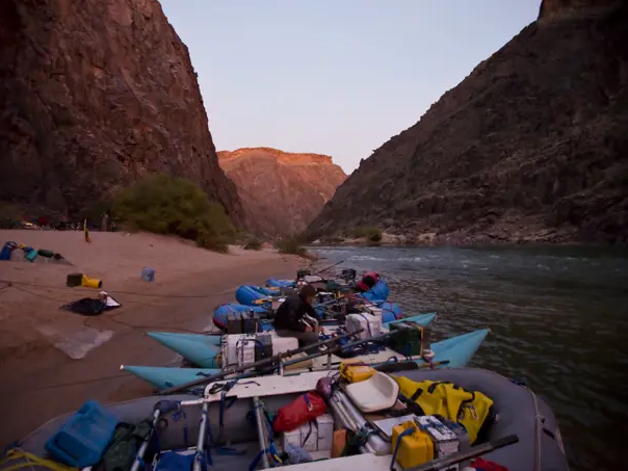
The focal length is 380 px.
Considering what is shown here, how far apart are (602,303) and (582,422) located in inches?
355

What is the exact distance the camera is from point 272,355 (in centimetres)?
515

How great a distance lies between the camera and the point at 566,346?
843 cm

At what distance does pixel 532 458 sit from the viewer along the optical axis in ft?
10.5

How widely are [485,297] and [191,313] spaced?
33.6ft

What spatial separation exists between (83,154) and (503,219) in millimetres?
46917

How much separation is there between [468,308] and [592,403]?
636cm

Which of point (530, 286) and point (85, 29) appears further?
point (85, 29)

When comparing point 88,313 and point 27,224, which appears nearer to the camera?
point 88,313

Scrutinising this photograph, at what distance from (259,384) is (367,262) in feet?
82.1

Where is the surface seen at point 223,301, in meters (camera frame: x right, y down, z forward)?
(-2.78, 1.99, 11.41)

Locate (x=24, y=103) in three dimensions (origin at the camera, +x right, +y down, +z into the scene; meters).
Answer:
(-18.18, -8.27, 23.03)

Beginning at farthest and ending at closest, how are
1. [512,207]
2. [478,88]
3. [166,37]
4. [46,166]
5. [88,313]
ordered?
[478,88] → [512,207] → [166,37] → [46,166] → [88,313]

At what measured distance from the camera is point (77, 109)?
26.2 m

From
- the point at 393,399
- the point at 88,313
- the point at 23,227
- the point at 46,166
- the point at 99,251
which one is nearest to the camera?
the point at 393,399

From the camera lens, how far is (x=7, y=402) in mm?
4624

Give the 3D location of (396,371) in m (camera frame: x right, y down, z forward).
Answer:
(1.07, 1.78, 5.01)

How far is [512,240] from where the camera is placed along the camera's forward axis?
4463 cm

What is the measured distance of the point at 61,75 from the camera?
2544 centimetres

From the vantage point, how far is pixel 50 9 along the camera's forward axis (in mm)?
25729

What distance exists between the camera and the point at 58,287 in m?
9.16

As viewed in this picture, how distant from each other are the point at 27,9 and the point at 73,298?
25928 mm
